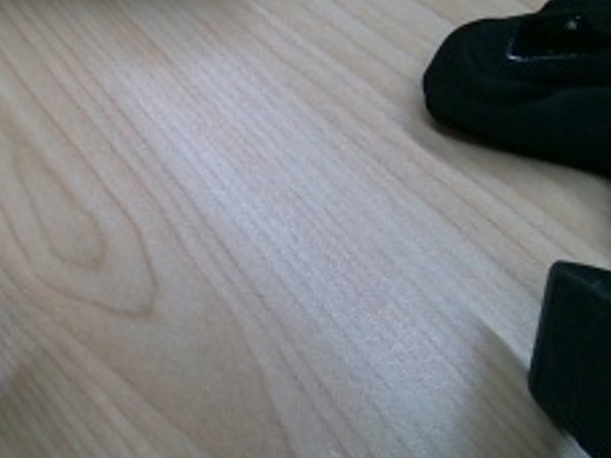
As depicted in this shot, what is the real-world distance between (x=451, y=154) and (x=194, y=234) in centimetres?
5.6

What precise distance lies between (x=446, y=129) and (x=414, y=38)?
0.027m

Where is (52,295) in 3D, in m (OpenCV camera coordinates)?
(-0.045, 0.012, 0.098)

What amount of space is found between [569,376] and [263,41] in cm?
9.3

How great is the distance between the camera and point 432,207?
0.119m

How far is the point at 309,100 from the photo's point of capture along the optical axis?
128 millimetres

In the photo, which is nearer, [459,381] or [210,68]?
[459,381]

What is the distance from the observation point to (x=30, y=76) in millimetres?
122

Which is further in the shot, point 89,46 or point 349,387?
point 89,46

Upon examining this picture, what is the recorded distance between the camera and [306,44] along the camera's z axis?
137mm

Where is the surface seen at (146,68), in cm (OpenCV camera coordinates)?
(-3.6, -3.6, 12.7)

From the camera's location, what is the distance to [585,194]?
12.5 centimetres

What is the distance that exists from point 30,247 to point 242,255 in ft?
0.130

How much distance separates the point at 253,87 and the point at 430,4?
0.051 m

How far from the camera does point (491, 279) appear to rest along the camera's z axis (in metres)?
0.113

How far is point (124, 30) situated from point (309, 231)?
0.066m

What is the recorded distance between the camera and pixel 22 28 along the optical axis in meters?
0.128

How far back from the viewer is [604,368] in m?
0.079

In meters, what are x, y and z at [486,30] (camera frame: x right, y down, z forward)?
(0.035, -0.039, 0.124)

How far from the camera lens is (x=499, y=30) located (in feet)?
0.406
